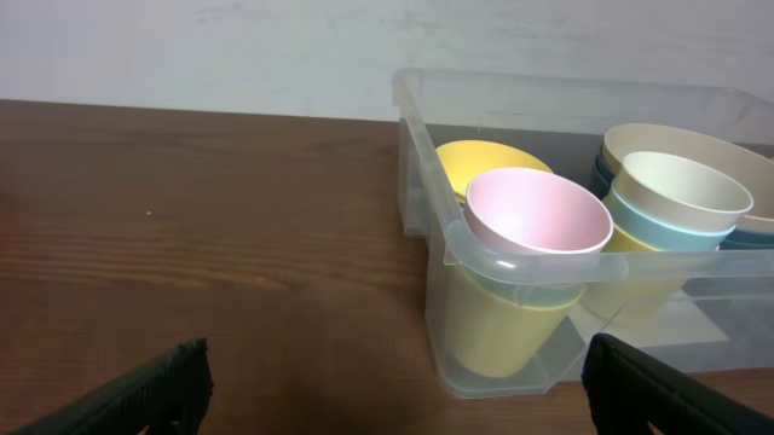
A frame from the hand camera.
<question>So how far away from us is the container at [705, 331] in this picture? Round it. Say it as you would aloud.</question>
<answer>Twenty-five centimetres</answer>
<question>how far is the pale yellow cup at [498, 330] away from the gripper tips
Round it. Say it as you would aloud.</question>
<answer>Fourteen centimetres</answer>
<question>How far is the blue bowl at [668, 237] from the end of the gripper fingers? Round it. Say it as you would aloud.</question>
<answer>Twenty-three centimetres</answer>
